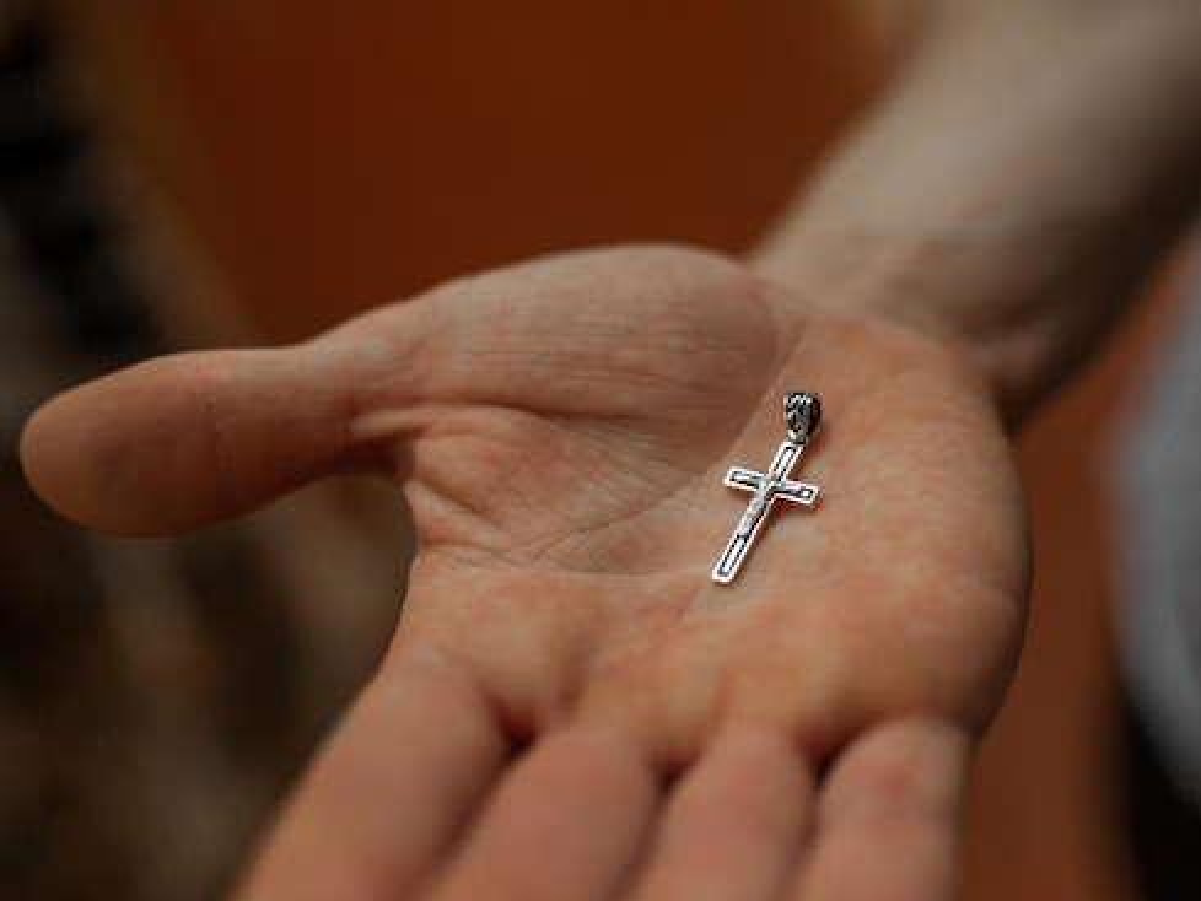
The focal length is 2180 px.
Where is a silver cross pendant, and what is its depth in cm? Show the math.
Position in the image: (772, 482)
Edge pixels: (720, 583), (816, 396)
Size in the image = sqrt((816 - 720)^2 + (583 - 396)^2) = 210 px
Real size ≈ 2.7 cm
Depth = focal length * real size / size in the image = 2180 * 2.7 / 210 = 28.0 cm
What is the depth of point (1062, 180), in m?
0.350
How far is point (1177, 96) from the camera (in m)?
0.360
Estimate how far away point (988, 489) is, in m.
0.267
